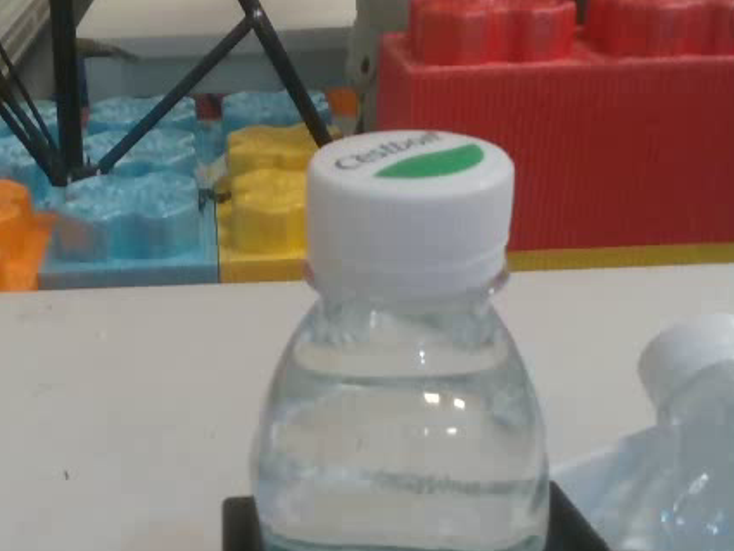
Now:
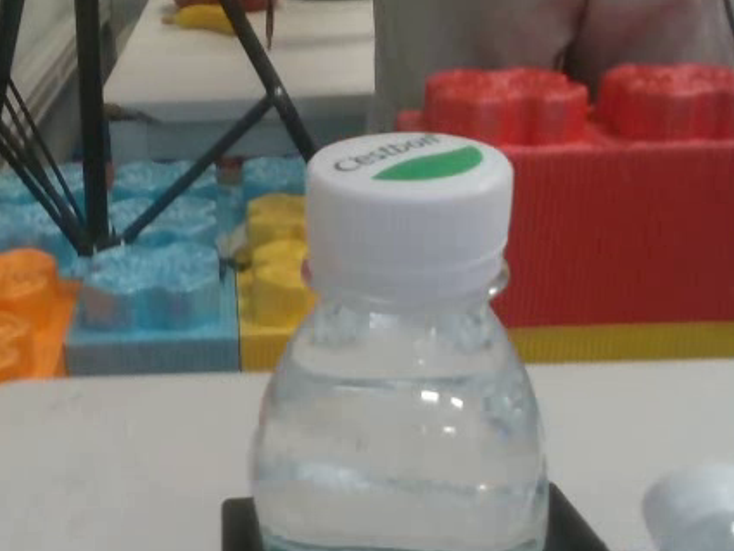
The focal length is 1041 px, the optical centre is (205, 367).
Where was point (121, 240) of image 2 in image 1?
[97, 171]
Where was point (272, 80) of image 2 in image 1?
[251, 3]
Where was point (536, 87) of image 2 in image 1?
[523, 2]
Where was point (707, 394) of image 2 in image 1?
[699, 298]
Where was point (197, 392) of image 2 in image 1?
[172, 303]
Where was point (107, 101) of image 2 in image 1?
[82, 37]
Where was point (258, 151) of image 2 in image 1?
[239, 86]
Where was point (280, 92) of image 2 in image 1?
[260, 15]
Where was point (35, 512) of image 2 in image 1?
[0, 416]
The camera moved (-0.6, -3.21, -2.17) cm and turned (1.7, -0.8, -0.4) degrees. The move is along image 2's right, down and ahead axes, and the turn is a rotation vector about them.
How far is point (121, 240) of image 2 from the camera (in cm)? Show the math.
Match in image 1: (97, 171)
Lens distortion: small
Without the rotation = (97, 171) rotated by (-1.7, 0.8, 0.4) degrees = (113, 202)
Shift in y = 202 - 240 = -38 px
Pixels from centre = 202 - 367 = -165 px
Depth = (focal length × move down - pixels from centre × move ahead) / shift = (1041 × (-3.21) - (-165) × (-2.17)) / (-38) = (-3341.61 - 358.05) / (-38) = -3699.66 / (-38) = 97.4 cm
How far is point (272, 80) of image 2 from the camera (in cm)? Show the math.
Match in image 1: (251, 3)
Lens distortion: small
Without the rotation = (251, 3) rotated by (-1.7, 0.8, 0.4) degrees = (267, 37)
Shift in y = 37 - 80 = -43 px
Pixels from centre = 37 - 367 = -330 px
Depth = (focal length × move down - pixels from centre × move ahead) / shift = (1041 × (-3.21) - (-330) × (-2.17)) / (-43) = (-3341.61 - 716.1) / (-43) = -4057.71 / (-43) = 94.4 cm
